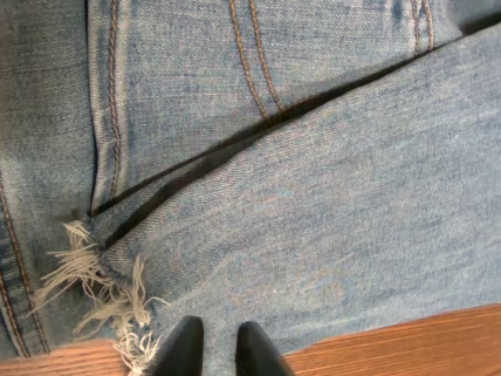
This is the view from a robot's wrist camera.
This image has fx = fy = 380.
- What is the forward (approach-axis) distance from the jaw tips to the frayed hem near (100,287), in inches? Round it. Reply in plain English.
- In the gripper's forward direction, the gap from the tips to the frayed hem near (100,287) measures 3 in.
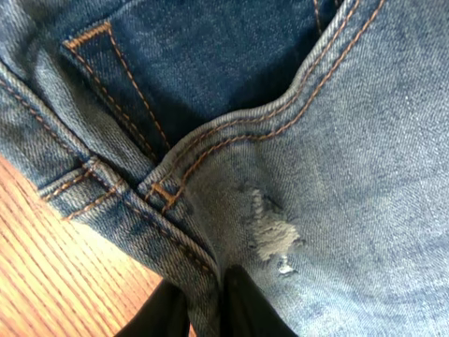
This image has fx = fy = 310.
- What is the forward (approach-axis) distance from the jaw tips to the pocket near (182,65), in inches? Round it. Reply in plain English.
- In the gripper's forward direction, the gap from the tips to the pocket near (182,65) measures 2 in.
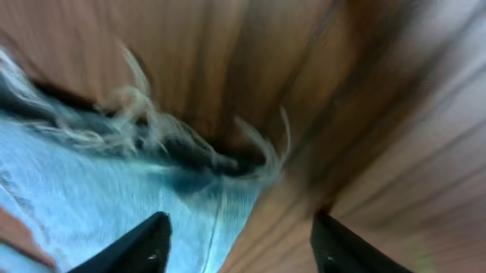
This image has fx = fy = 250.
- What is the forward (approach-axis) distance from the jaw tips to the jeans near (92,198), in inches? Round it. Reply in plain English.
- In the gripper's forward direction, the gap from the tips to the jeans near (92,198) measures 1 in.
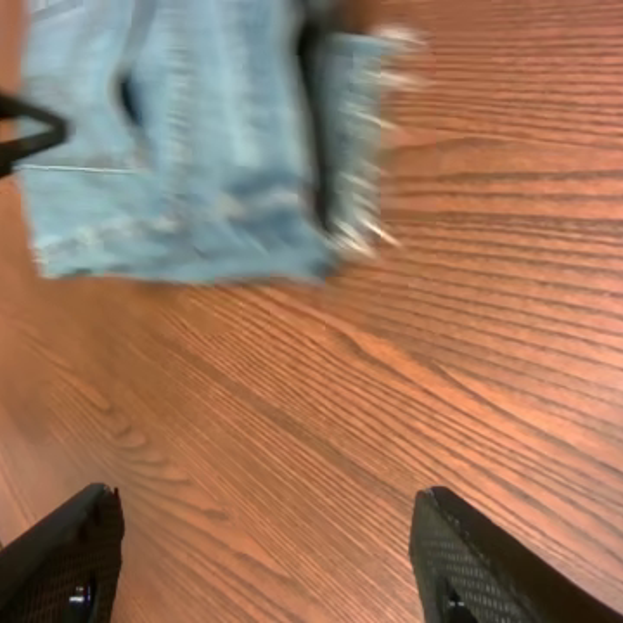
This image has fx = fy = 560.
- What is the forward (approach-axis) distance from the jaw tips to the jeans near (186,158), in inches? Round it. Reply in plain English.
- In the gripper's forward direction, the gap from the tips to the jeans near (186,158) measures 13 in.
